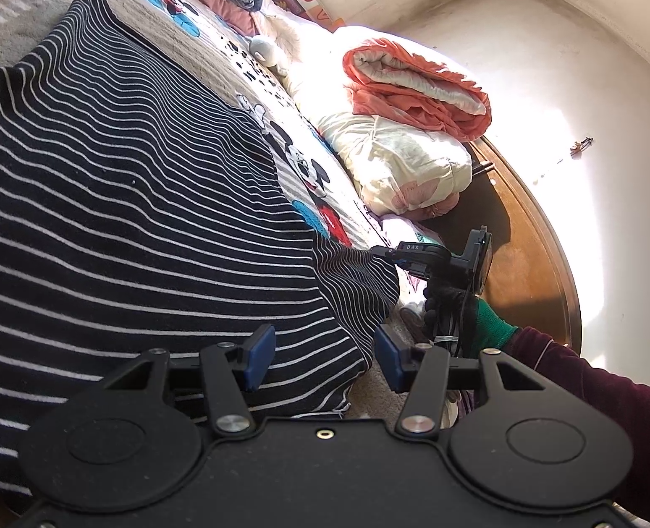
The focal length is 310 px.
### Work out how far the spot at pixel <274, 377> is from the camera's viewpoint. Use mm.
It's 158 millimetres away.

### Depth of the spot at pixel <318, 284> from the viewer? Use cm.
Approximately 26.8 centimetres.

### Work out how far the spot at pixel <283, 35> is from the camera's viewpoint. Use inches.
It's 39.9 inches away.

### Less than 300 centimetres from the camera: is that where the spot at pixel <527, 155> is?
Yep.

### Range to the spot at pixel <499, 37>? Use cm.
The spot at pixel <499, 37> sits about 121.8 centimetres away.

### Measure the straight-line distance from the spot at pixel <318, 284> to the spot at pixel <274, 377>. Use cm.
The distance is about 12.0 centimetres.

